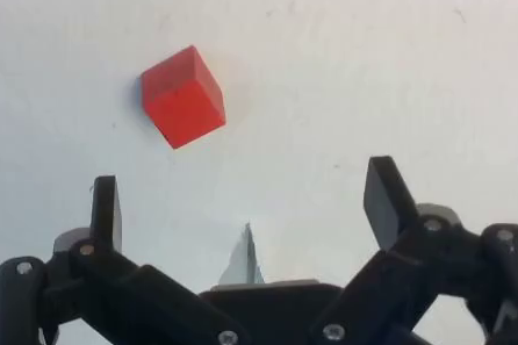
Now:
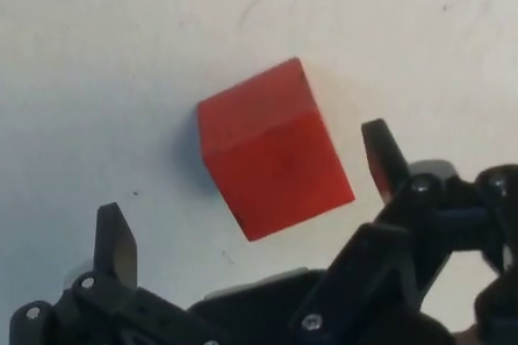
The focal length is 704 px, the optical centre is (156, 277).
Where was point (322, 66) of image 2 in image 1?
[208, 48]
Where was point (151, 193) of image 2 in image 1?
[121, 124]
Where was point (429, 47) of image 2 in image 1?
[265, 34]
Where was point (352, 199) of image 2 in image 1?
[224, 123]
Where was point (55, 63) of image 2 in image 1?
[60, 56]
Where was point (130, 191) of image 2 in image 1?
[109, 123]
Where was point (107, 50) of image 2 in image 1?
[88, 47]
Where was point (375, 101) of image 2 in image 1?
[241, 65]
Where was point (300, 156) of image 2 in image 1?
[192, 102]
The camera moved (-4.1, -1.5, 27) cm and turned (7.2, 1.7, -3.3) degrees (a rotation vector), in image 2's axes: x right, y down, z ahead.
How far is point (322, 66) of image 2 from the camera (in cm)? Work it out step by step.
Same point in image 1: (208, 48)
Lens distortion: small
Corrected for the turn = (208, 48) rotated by (-7.2, -1.7, 3.3) degrees = (196, 145)
Disparity in x = 196 - 322 = -126 px
Pixels from centre = 196 - 156 = 40 px
Depth = (focal length * move right - pixels from centre * move ahead) / disparity = (704 * (-4.1) - 40 * 27) / (-126) = (-2886.4 - 1080) / (-126) = -3966.4 / (-126) = 31.5 cm
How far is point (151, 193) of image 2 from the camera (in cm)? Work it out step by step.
Same point in image 1: (121, 124)
Lens distortion: small
Corrected for the turn = (121, 124) rotated by (-7.2, -1.7, 3.3) degrees = (107, 212)
Disparity in x = 107 - 151 = -44 px
Pixels from centre = 107 - 156 = -49 px
Depth = (focal length * move right - pixels from centre * move ahead) / disparity = (704 * (-4.1) - (-49) * 27) / (-44) = (-2886.4 - (-1323)) / (-44) = -1563.4 / (-44) = 35.5 cm
